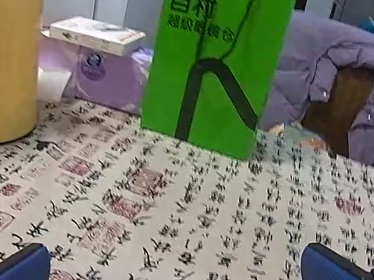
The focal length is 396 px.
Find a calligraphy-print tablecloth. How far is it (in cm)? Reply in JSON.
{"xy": [179, 199], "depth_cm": 45.6}
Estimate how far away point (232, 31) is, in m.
0.506
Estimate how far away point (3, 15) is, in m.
0.403
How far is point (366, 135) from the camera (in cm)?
108.9
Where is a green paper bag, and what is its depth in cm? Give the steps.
Pixel: (215, 57)
Endpoints: (154, 39), (275, 69)
Size in pixels = sqrt((275 - 154)^2 + (69 - 39)^2) = 125 px
True size: about 17.3 cm
Distance from the camera = focal length * true size / size in pixels = 396 * 17.3 / 125 = 54.8 cm
